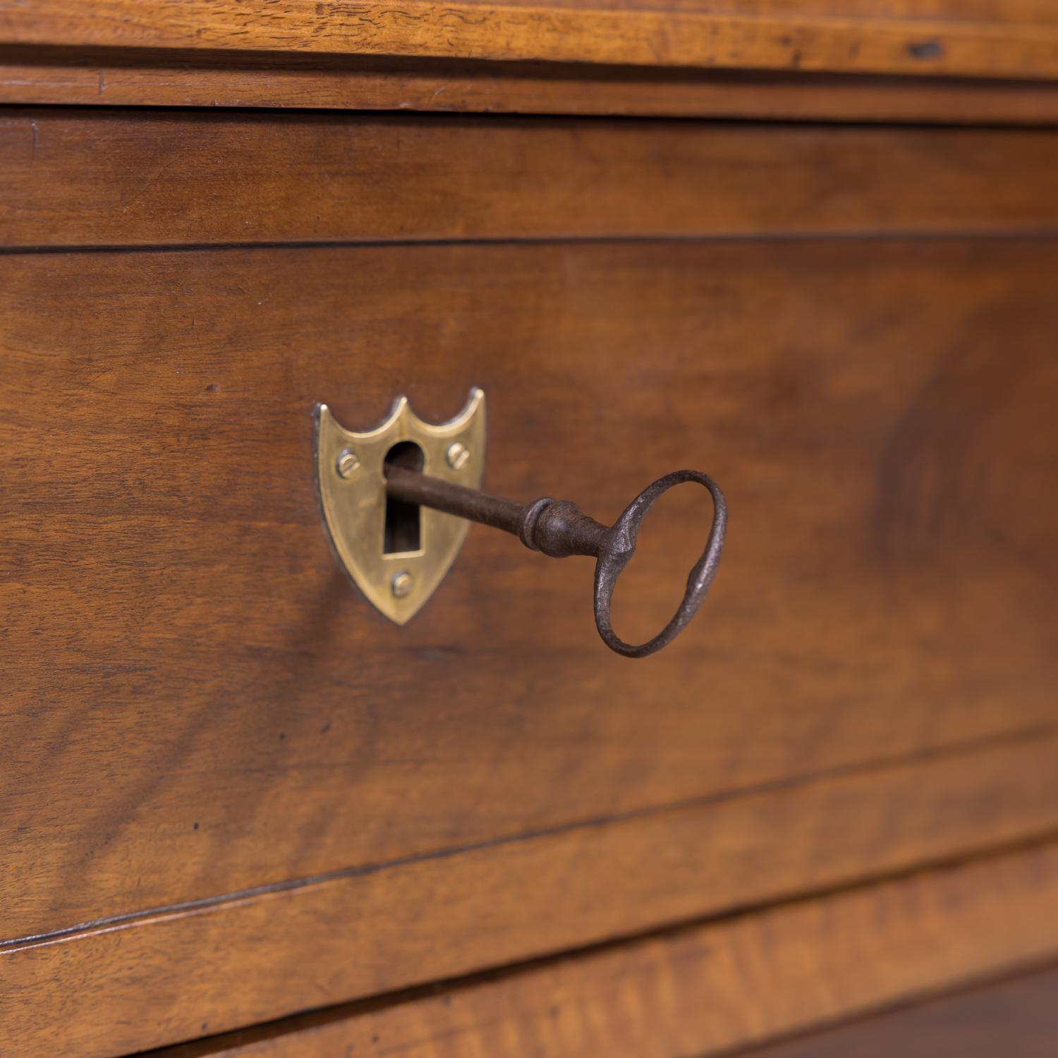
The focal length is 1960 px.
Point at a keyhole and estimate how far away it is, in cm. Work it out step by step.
Location: (400, 510)
Edges: (400, 554), (405, 441)
Span in the image = √((405 - 400)² + (554 - 441)²) = 113 px
Real span ≈ 2.0 cm
Depth = focal length · real span / span in the image = 1960 · 2.0 / 113 = 34.7 cm
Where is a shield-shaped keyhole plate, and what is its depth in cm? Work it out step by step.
Location: (367, 501)
Edges: (378, 609), (405, 397)
Span in the image = √((405 - 378)² + (609 - 397)²) = 214 px
Real span ≈ 3.8 cm
Depth = focal length · real span / span in the image = 1960 · 3.8 / 214 = 34.8 cm
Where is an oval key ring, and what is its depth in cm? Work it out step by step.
Location: (626, 550)
Edges: (613, 649), (698, 472)
Span in the image = √((698 - 613)² + (649 - 472)²) = 196 px
Real span ≈ 3.0 cm
Depth = focal length · real span / span in the image = 1960 · 3.0 / 196 = 30.0 cm
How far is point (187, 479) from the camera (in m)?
0.328
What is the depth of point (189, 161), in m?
0.317
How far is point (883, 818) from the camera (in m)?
0.422
